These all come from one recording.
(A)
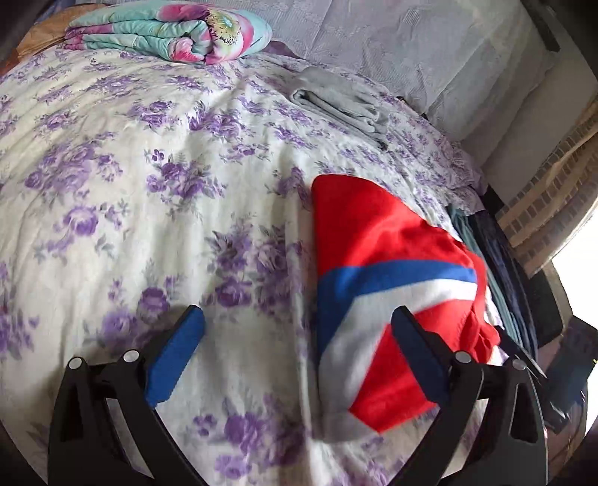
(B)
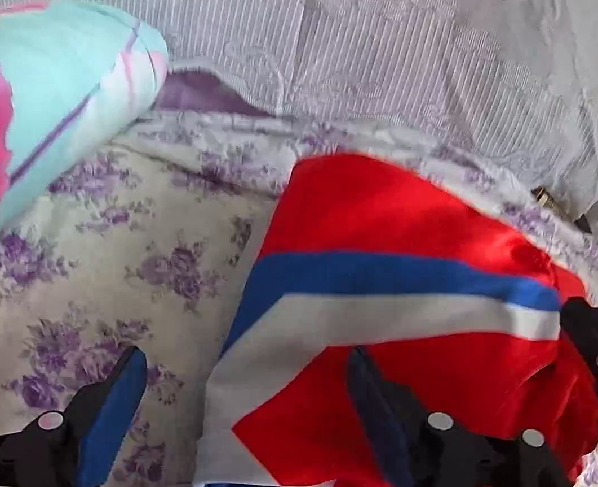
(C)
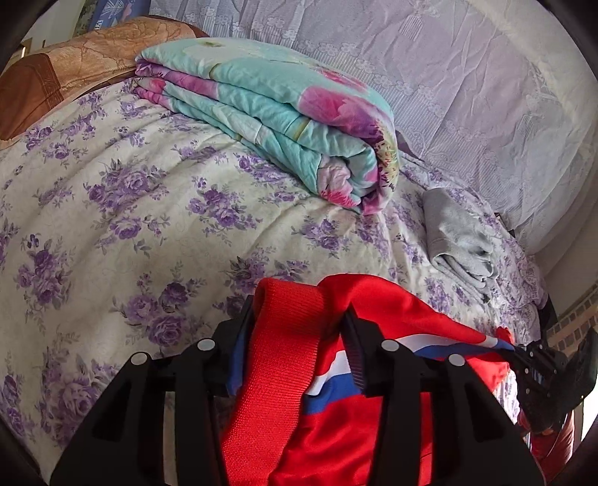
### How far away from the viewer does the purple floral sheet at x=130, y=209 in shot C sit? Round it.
13 cm.

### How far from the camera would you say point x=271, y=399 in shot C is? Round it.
8 cm.

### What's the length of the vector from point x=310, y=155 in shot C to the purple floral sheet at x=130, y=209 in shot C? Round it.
20 cm.

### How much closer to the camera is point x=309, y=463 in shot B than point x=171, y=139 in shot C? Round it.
12 cm.

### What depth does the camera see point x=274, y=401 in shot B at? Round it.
10 cm.

